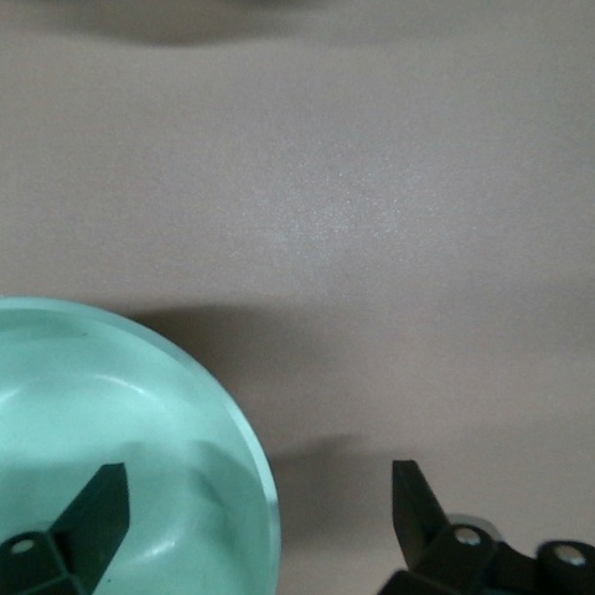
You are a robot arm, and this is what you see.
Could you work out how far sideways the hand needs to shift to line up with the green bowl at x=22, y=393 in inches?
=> 3.2 inches to the left
